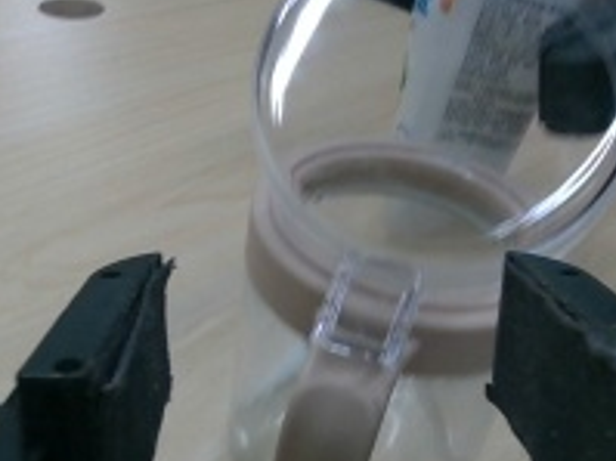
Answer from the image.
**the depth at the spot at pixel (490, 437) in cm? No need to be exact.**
Approximately 24 cm.

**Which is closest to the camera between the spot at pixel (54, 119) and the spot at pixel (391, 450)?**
The spot at pixel (391, 450).

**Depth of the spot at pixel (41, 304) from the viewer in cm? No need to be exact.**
Approximately 26 cm.

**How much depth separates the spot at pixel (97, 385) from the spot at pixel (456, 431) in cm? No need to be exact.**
Approximately 11 cm.

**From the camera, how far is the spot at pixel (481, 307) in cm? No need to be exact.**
Approximately 14 cm.

